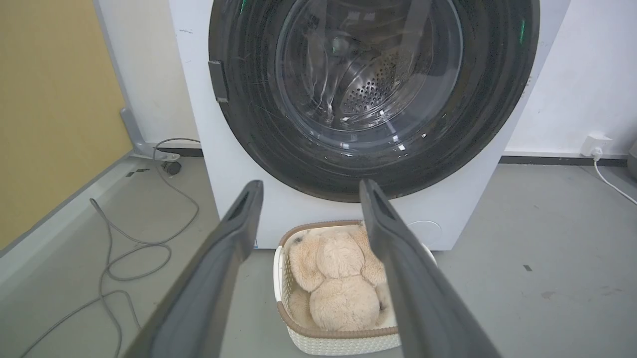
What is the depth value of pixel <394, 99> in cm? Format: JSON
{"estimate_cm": 47.5}

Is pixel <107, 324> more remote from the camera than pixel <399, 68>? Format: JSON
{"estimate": true}

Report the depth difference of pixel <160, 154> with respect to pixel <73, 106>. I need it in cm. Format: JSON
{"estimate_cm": 28.9}

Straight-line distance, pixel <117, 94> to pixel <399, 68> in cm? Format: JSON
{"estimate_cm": 101.1}

